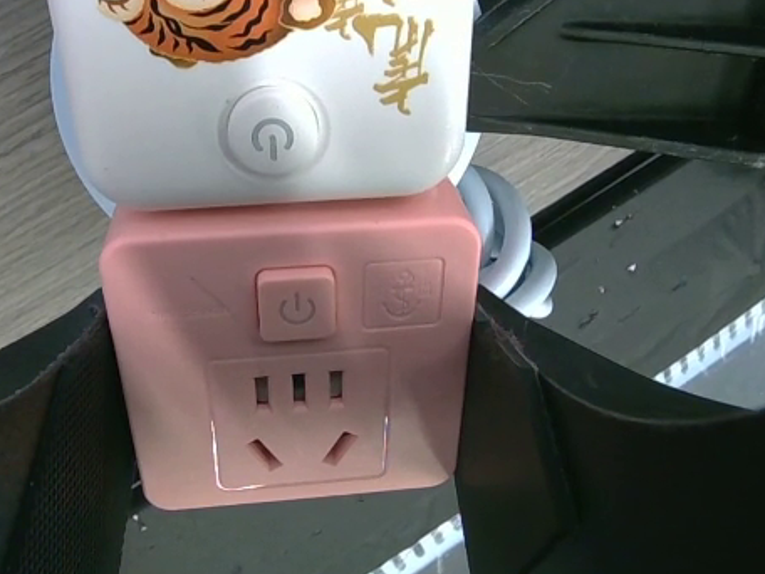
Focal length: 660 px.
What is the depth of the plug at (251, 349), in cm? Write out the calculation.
Physical span ≈ 5.6 cm
Endpoints: (118, 361), (468, 332)
Span in the image = √((468 - 118)² + (361 - 332)²) = 351 px
Depth = focal length · physical span / span in the image = 660 · 5.6 / 351 = 10.5 cm
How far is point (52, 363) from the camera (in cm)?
8.9
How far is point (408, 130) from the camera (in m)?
0.09
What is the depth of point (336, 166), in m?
0.10
